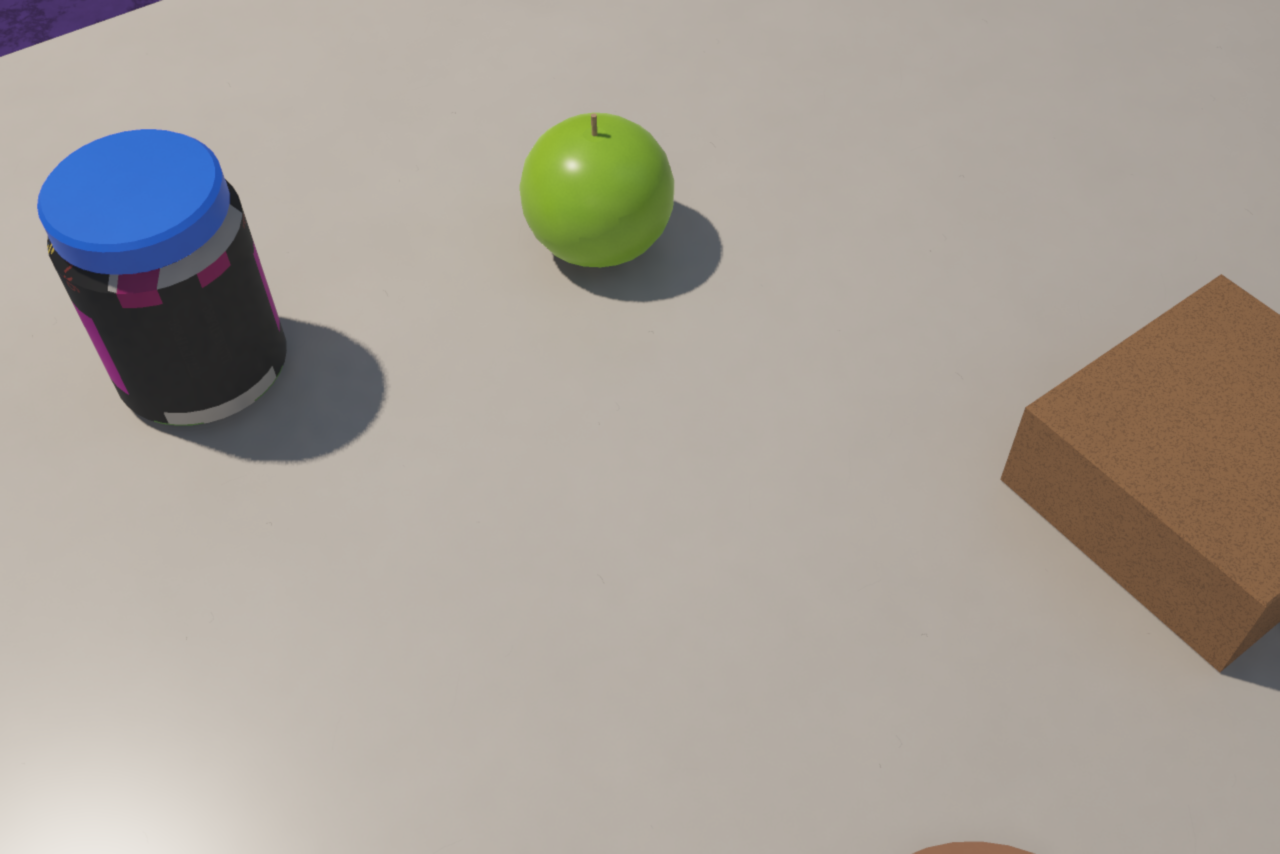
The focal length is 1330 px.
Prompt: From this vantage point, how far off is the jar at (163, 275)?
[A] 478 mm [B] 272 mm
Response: [A] 478 mm

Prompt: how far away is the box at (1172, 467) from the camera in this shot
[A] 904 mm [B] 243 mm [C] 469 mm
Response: [C] 469 mm

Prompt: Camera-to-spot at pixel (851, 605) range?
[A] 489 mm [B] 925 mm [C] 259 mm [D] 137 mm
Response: [A] 489 mm

